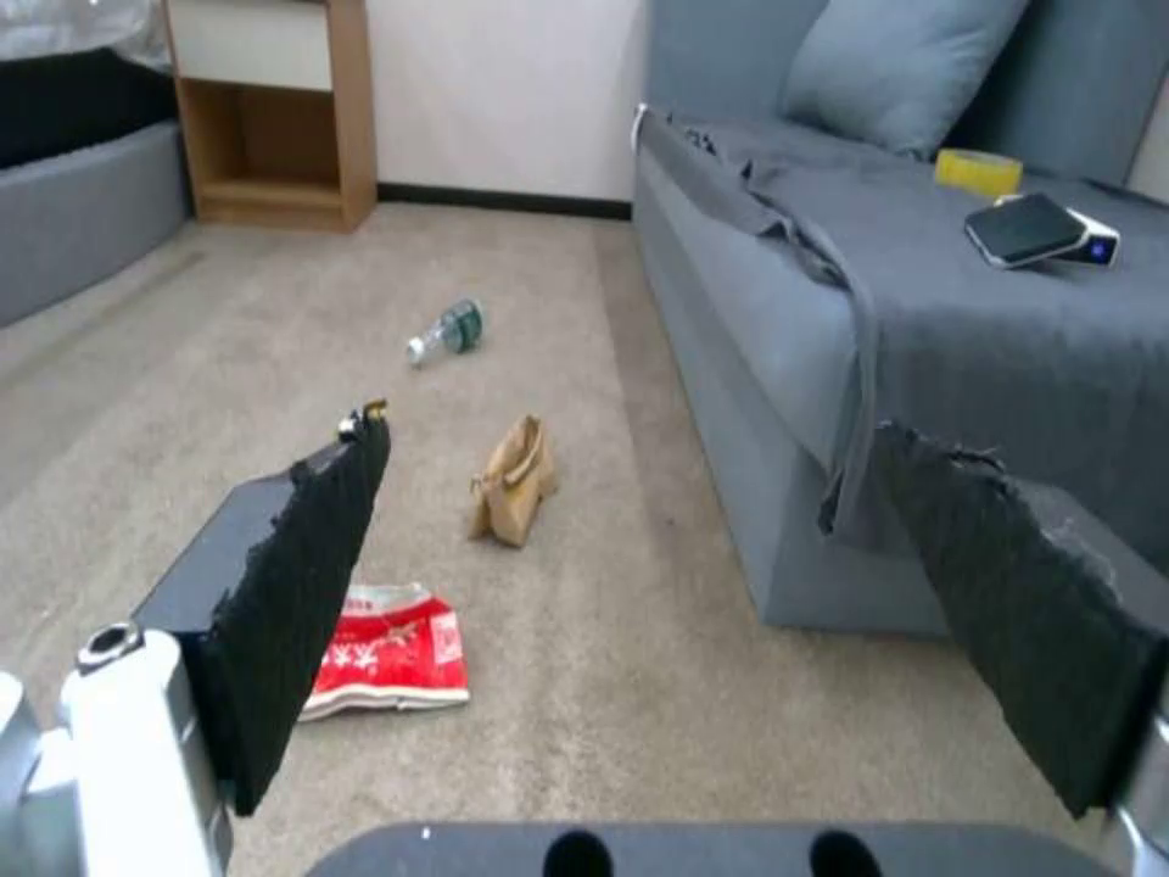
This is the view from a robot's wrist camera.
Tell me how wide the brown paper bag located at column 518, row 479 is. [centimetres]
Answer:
7.8 cm
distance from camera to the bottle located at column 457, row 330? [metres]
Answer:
1.105 m
